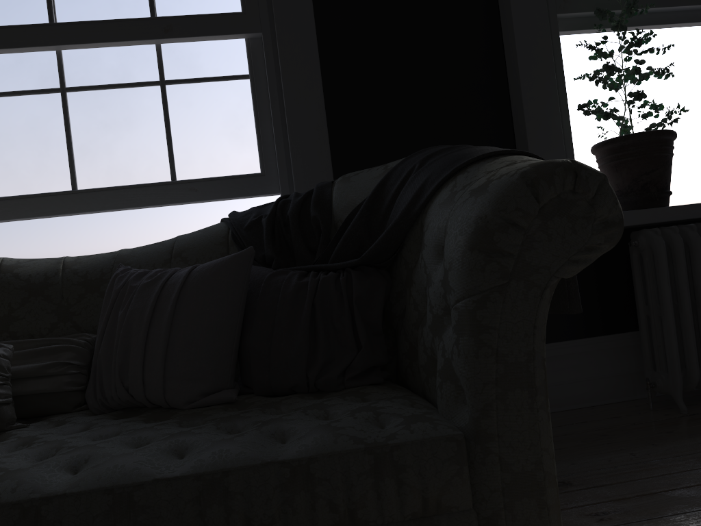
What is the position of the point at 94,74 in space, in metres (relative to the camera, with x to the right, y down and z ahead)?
(-1.14, -0.89, 2.70)

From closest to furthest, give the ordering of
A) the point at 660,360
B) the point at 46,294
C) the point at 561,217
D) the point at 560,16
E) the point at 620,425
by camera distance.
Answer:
the point at 561,217, the point at 46,294, the point at 620,425, the point at 660,360, the point at 560,16

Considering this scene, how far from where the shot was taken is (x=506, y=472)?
3.95 ft

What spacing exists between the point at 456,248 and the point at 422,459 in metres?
0.44

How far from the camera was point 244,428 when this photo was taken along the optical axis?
1.40 meters

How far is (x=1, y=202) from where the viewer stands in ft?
8.57

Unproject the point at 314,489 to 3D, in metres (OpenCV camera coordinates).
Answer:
(-0.07, 0.41, 1.16)

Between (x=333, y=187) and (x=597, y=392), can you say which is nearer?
(x=333, y=187)

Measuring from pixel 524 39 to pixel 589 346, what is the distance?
1507mm

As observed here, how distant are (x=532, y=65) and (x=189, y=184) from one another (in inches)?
66.3

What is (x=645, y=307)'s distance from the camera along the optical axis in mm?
2819

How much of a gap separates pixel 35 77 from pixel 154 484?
7.31 feet

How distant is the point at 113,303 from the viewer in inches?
72.9

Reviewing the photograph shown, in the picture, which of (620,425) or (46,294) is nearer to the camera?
(46,294)

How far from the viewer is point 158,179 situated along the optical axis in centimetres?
273

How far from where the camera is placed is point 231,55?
2.78 meters

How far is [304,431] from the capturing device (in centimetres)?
128

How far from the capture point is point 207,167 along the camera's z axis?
2.76 metres

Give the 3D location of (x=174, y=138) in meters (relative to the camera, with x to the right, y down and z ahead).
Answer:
(-0.80, -0.62, 2.74)

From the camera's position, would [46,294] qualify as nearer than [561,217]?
No

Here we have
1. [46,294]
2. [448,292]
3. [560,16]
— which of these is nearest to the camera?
[448,292]

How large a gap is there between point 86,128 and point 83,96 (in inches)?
5.5

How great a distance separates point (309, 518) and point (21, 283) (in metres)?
1.43
